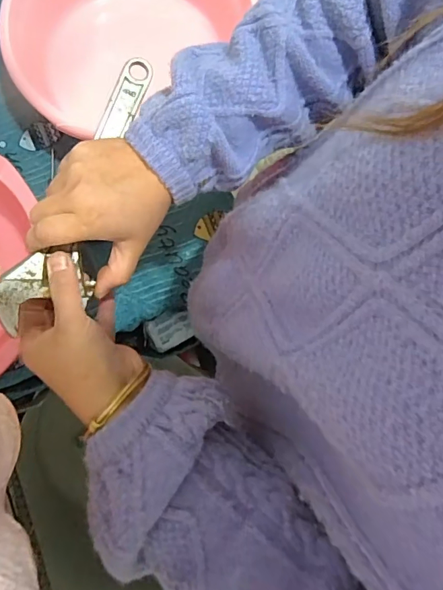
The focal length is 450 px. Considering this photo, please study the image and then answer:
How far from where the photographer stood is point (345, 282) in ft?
0.758

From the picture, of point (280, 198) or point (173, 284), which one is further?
point (173, 284)

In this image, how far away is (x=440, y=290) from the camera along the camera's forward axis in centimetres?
19.7

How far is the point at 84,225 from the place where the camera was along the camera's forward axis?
298 millimetres

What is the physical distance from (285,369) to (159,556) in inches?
5.35

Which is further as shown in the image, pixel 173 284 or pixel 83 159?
pixel 173 284

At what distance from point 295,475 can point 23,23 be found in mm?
643

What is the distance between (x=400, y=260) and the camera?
20.9cm

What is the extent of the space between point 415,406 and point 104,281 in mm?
217

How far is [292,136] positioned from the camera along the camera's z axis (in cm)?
32.9

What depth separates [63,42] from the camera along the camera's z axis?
59.1 centimetres

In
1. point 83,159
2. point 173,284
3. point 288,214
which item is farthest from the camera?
point 173,284

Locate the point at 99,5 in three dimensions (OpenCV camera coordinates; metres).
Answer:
(-0.183, -0.443, 0.583)

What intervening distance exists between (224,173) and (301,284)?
0.119 meters

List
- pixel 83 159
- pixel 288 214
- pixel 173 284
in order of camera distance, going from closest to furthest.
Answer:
pixel 288 214 < pixel 83 159 < pixel 173 284

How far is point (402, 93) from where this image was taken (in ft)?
0.729

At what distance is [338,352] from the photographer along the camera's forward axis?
231mm

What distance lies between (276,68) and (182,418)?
9.35 inches

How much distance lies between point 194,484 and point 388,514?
12.3cm

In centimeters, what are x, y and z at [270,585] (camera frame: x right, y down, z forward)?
(2.0, 14.2, 28.7)

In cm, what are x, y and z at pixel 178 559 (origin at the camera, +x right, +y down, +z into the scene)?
(-3.0, 14.2, 30.1)

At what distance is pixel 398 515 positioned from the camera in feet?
0.653
